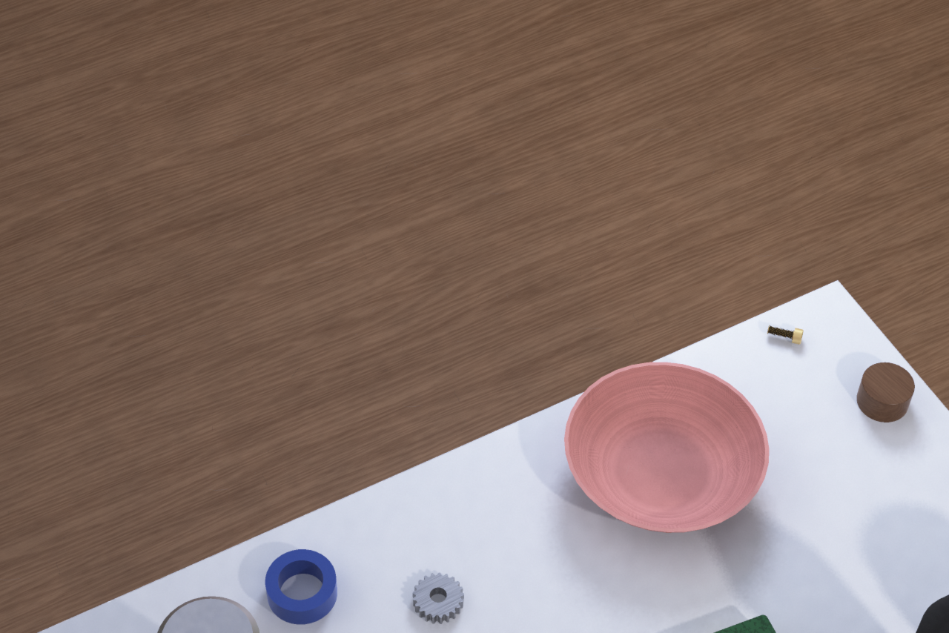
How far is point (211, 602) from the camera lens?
1.15 m

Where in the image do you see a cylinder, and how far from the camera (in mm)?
(885, 392), 1383 mm

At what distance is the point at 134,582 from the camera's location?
6.536 ft

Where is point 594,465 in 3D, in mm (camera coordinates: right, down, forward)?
(89, 111, 1354)

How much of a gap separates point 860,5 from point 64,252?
45.89 inches

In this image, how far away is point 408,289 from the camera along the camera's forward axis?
7.389 feet

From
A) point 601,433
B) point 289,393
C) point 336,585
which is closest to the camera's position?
point 336,585

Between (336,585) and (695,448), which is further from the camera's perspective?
(695,448)

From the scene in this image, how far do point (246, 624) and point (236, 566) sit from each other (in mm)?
168

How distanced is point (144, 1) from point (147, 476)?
804 mm

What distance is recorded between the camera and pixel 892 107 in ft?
8.07

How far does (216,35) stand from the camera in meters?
2.53

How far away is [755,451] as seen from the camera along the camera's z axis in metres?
1.34

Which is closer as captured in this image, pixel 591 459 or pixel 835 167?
pixel 591 459

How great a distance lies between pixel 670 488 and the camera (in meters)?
1.35

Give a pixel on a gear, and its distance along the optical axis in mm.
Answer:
(440, 608), 1280 mm

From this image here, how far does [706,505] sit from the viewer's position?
133.9 centimetres

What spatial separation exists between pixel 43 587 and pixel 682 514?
916 millimetres

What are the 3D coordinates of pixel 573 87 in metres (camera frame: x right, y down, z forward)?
(0.135, -0.313, 2.474)
